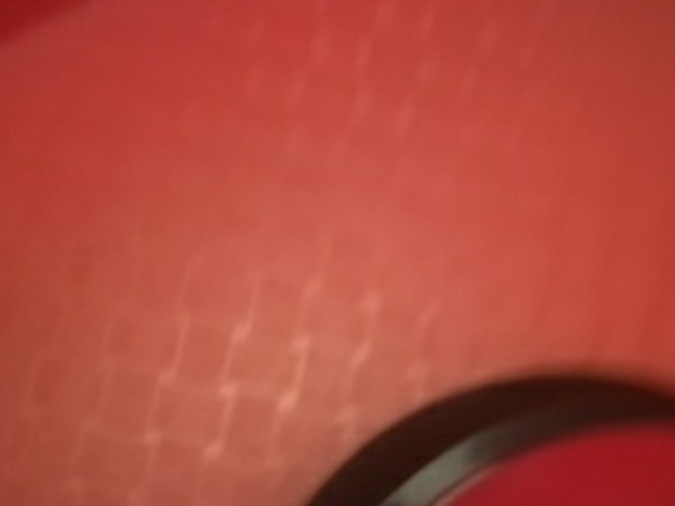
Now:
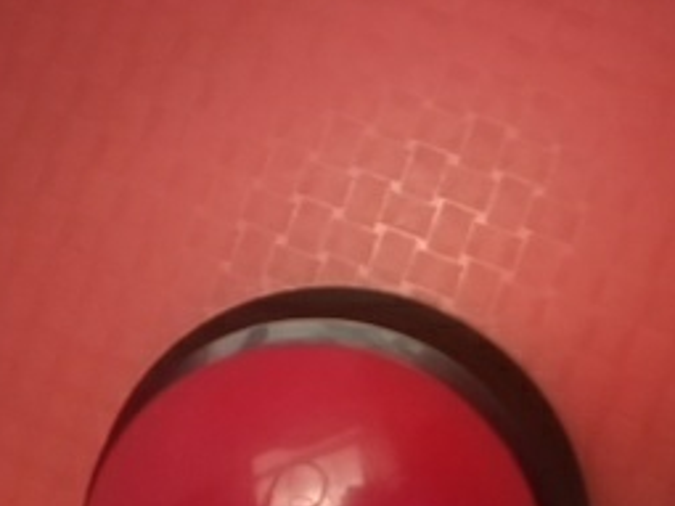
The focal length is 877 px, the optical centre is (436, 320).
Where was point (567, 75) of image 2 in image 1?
[591, 186]
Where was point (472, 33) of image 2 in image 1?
[468, 150]
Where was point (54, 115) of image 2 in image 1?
out of view
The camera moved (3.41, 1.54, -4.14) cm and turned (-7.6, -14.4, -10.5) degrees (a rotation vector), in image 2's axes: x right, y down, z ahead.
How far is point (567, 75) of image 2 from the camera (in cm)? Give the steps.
Match in image 1: (591, 186)
Lens distortion: small
Without the rotation = (591, 186) rotated by (7.6, 14.4, 10.5) degrees = (879, 103)
Disparity in x = 879 - 567 = 312 px
Pixels from centre = 879 - 436 = 443 px
Depth = (focal length · move right - pixels from centre · move ahead) / disparity = (877 · 3.41 - 443 · (-4.14)) / 312 = (2990.57 - (-1834.02)) / 312 = 4824.59 / 312 = 15.5 cm
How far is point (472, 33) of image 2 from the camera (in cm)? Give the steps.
Match in image 1: (468, 150)
Lens distortion: small
Without the rotation = (468, 150) rotated by (7.6, 14.4, 10.5) degrees = (745, 45)
Disparity in x = 745 - 472 = 273 px
Pixels from centre = 745 - 436 = 309 px
Depth = (focal length · move right - pixels from centre · move ahead) / disparity = (877 · 3.41 - 309 · (-4.14)) / 273 = (2990.57 - (-1279.26)) / 273 = 4269.83 / 273 = 15.6 cm
